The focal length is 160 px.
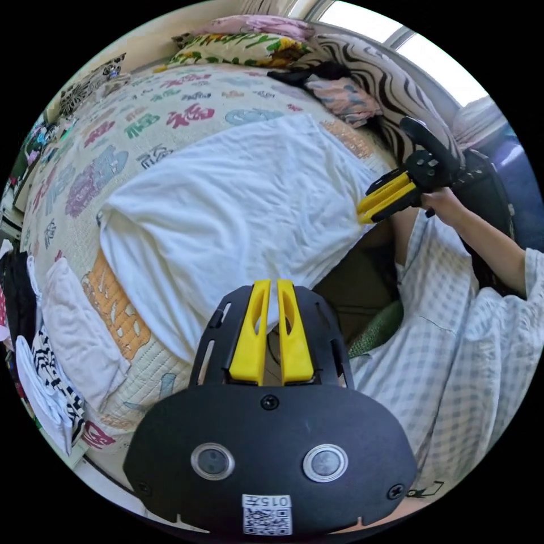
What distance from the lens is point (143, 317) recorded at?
14.6 centimetres

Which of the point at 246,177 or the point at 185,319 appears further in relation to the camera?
the point at 246,177

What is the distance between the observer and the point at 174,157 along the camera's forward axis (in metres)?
0.18

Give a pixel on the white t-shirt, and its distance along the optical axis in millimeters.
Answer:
(238, 198), 195 millimeters

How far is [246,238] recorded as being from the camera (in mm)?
192

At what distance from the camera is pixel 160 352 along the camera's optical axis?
146 millimetres

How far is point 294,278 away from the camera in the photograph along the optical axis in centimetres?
20.8

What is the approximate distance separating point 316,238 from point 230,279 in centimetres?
13.2

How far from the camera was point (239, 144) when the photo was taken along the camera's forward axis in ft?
0.68

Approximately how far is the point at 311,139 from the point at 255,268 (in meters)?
0.30

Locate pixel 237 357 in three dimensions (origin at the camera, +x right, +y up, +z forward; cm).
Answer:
(-1.7, -3.7, 6.7)

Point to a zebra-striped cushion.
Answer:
(396, 73)

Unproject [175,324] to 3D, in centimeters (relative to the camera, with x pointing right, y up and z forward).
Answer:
(-11.3, -5.4, 15.7)

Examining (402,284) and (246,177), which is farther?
(402,284)

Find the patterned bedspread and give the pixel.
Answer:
[113, 147]

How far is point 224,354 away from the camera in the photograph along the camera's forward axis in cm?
6.7

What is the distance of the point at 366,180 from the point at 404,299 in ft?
0.85

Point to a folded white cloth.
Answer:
(79, 334)

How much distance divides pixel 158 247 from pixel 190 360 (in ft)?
0.47

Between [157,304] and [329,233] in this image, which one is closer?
[157,304]

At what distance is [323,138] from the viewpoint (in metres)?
0.26
